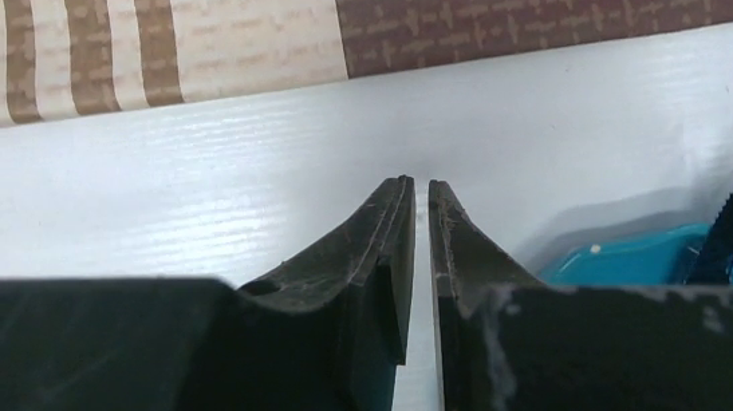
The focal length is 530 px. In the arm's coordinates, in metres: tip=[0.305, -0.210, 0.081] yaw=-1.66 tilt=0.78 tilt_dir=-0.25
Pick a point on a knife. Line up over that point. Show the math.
Knife: at (725, 238)
Going straight down, the gripper lands at: (394, 152)
Error right in the image: about 0.147 m
Error up in the image: about -0.040 m
Image right, in the arm's axes = (cos(yaw), sin(yaw)) = (cos(-1.66), sin(-1.66)) = (-0.089, -0.996)
Image up, in the arm's axes = (-sin(yaw), cos(yaw)) = (0.996, -0.089)
Move = error right * image right + error up * image up = 0.147 * (-0.089, -0.996) + (-0.040) * (0.996, -0.089) = (-0.053, -0.143) m
Goal = tip + move = (0.305, -0.210) + (-0.053, -0.143) = (0.252, -0.353) m
Length of the move = sqrt((-0.053)^2 + (-0.143)^2) = 0.153 m
Already lined up (within 0.02 m)? 0.153 >= 0.02, so no
